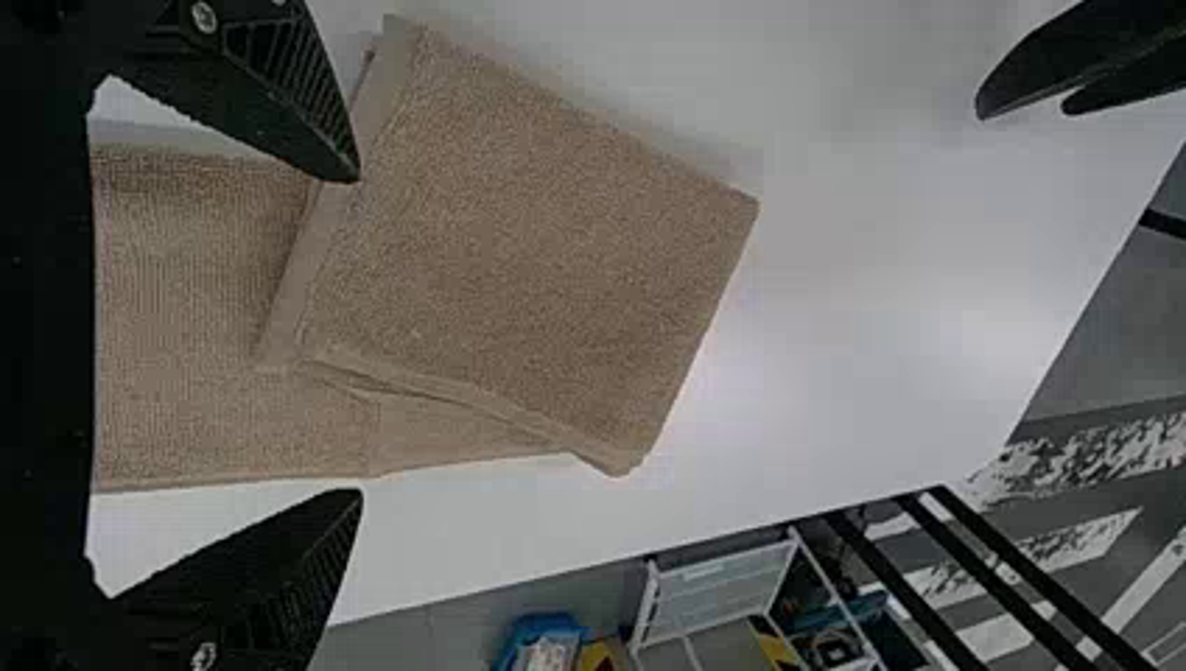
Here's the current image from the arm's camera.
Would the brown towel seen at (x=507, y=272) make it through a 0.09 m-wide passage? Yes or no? no
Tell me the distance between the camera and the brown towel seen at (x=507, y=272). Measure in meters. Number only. 0.292
